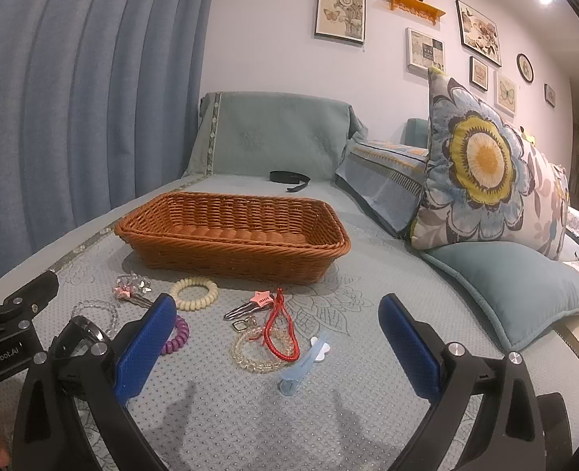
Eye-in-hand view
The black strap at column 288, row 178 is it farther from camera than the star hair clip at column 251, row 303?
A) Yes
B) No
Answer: A
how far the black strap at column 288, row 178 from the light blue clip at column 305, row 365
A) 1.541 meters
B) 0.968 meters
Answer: B
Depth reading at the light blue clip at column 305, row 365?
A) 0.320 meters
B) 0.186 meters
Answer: B
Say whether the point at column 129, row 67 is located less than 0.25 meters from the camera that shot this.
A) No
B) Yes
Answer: A
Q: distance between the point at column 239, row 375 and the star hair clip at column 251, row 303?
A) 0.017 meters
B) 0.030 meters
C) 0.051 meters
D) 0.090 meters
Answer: D
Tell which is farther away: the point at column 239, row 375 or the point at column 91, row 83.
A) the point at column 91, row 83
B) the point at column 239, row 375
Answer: A
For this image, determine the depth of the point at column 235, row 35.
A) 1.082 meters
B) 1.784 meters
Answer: A
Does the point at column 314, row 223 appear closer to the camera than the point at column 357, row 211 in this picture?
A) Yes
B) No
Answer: A
